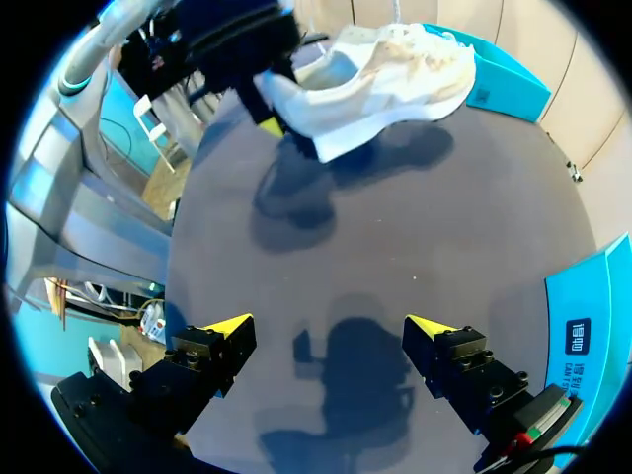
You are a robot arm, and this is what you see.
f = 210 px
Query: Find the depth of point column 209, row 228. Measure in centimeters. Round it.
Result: approx. 30cm
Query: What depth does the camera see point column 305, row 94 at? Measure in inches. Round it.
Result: approx. 6in
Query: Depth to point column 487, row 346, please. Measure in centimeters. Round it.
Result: approx. 19cm
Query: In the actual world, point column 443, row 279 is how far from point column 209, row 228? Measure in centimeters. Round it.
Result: approx. 35cm
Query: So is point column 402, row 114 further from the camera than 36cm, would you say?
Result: nope
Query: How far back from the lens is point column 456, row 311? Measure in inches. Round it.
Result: approx. 8in
